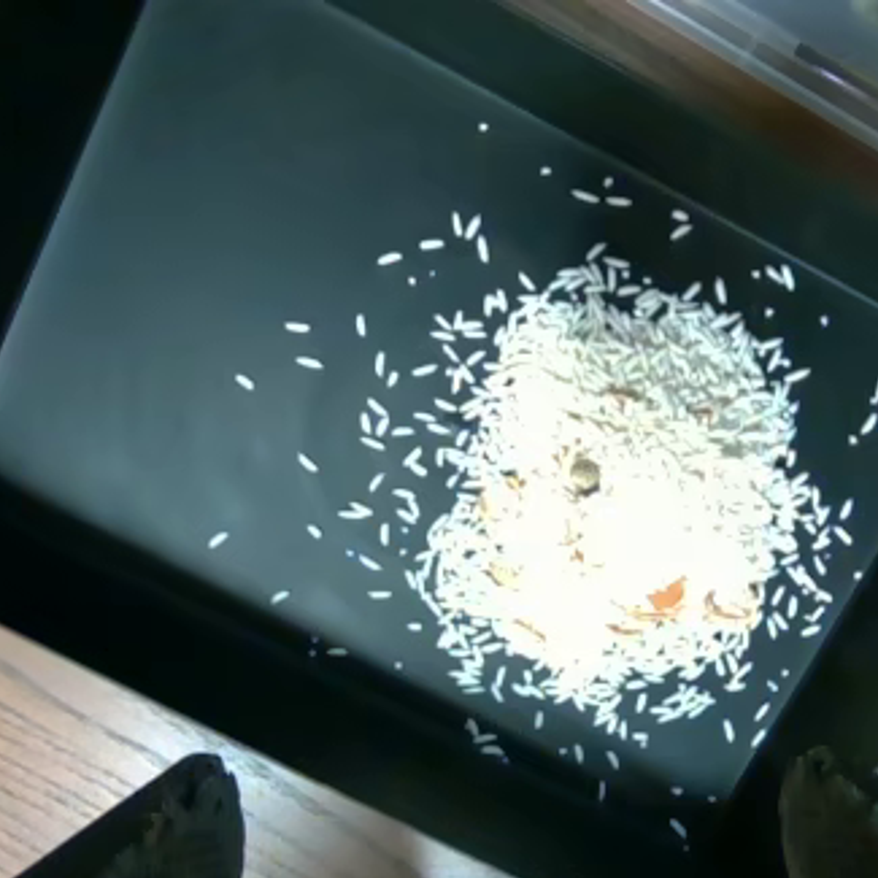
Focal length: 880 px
Question: Looking at this frame, should the TCP go left to align with the black tray at (x=163, y=206)?
1. Yes
2. No
Answer: 1

Question: Hand frame: the black tray at (x=163, y=206)'s up/down offset from the tool axis?
1. 3.6 centimetres down
2. 3.6 centimetres up
Answer: 2

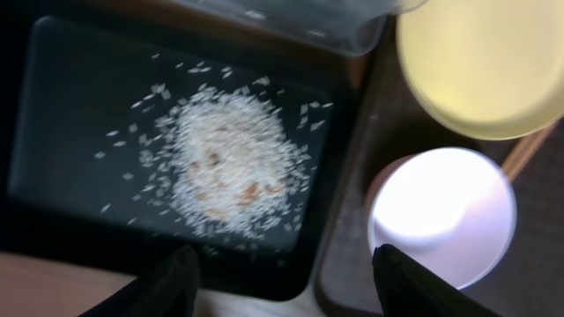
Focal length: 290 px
Question: Looking at this frame, should the TCP go left to align with the white bowl at (x=441, y=197)?
1. Yes
2. No
Answer: 2

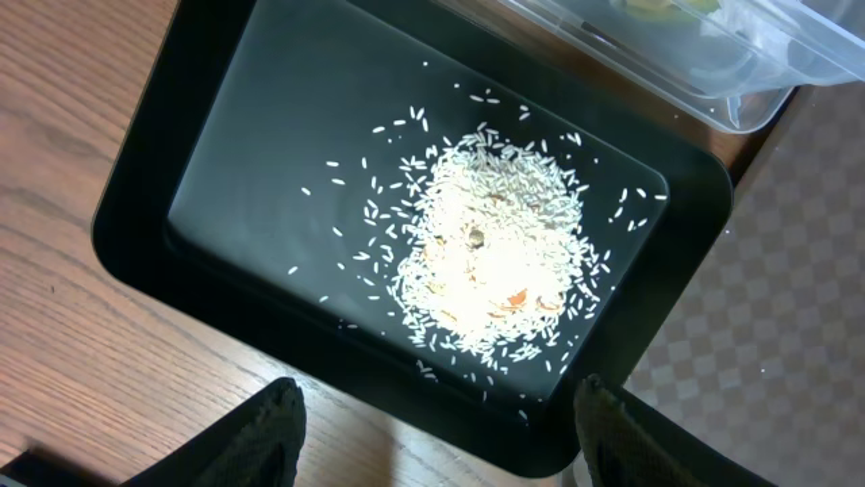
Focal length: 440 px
Question: Looking at this frame, should the TCP go left to align with the black tray at (x=265, y=103)?
1. Yes
2. No
Answer: 1

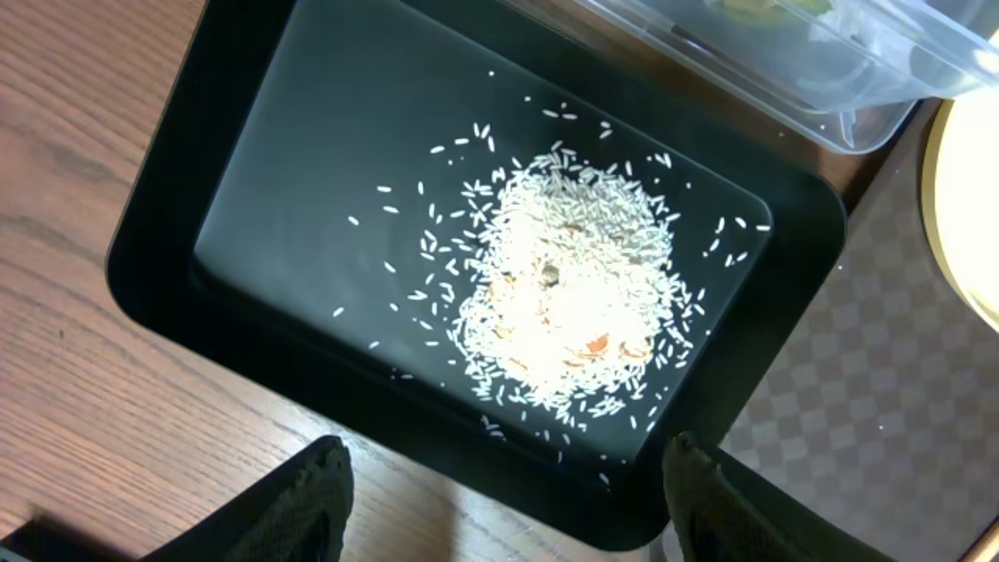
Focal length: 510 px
Question: Looking at this frame, should the TCP go left to align with the black tray at (x=241, y=256)?
1. Yes
2. No
Answer: 1

